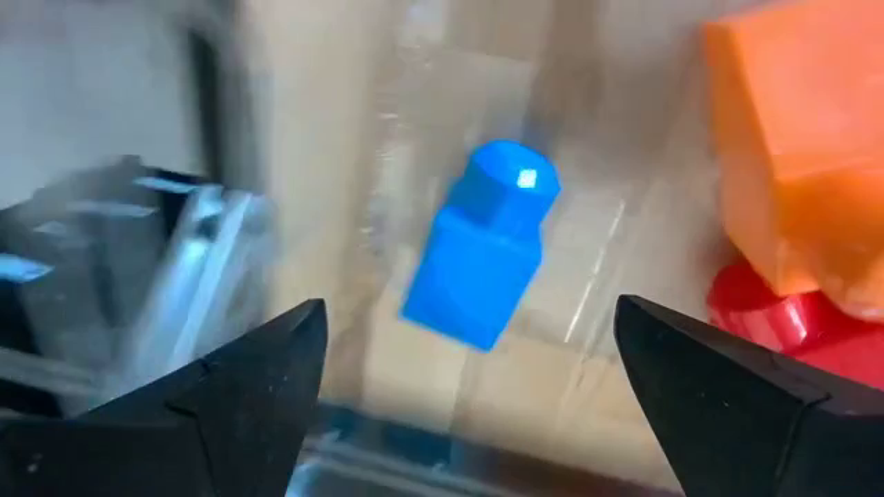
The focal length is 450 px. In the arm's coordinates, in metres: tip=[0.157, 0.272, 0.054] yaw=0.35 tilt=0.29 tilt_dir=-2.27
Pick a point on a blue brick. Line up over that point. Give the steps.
Blue brick: at (482, 262)
Where the gripper would land: (497, 274)
Offset right in the image ≈ -0.004 m
Offset up in the image ≈ 0.003 m
Image right, in the arm's axes = (cos(yaw), sin(yaw)) = (cos(0.35), sin(0.35)) = (0.939, 0.343)
Image up, in the arm's axes = (-sin(yaw), cos(yaw)) = (-0.343, 0.939)
Move = offset right * image right + offset up * image up = -0.004 * (0.939, 0.343) + 0.003 * (-0.343, 0.939) = (-0.005, 0.001) m
Target = tip + move = (0.157, 0.272) + (-0.005, 0.001) = (0.152, 0.273) m
Distance to move = sqrt((-0.005)^2 + 0.001^2) = 0.005 m
Lined up before moving (within 0.02 m)? 0.005 < 0.02, so yes
